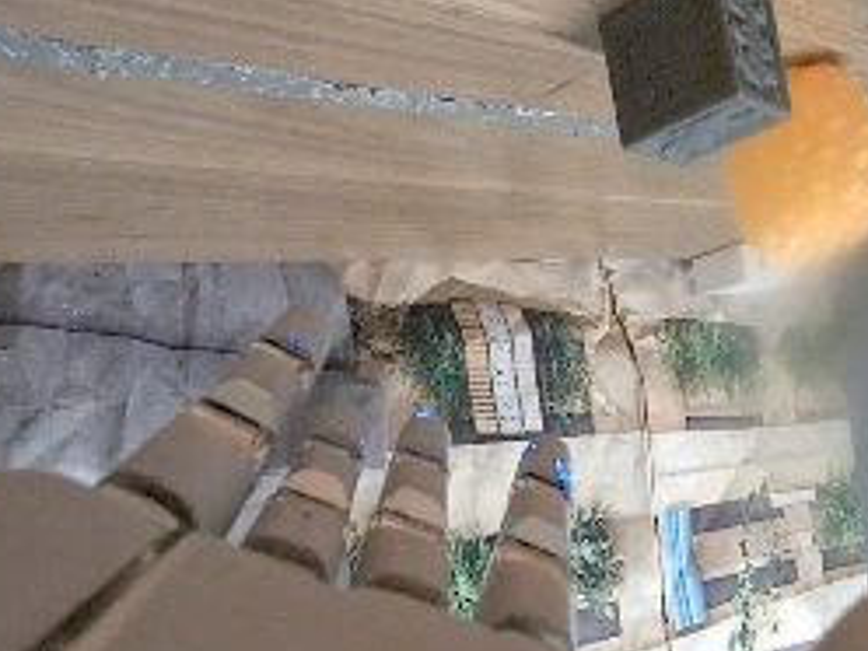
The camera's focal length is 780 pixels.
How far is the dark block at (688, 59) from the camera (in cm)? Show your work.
True span ≈ 7.0 cm
Edges: (609, 77), (780, 39)
Span in the image = sqrt((780 - 609)^2 + (77 - 39)^2) = 175 px
Distance = focal length * true span / span in the image = 780 * 7.0 / 175 = 31.2 cm
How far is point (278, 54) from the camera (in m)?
0.302
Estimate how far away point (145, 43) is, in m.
0.277
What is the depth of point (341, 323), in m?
0.618
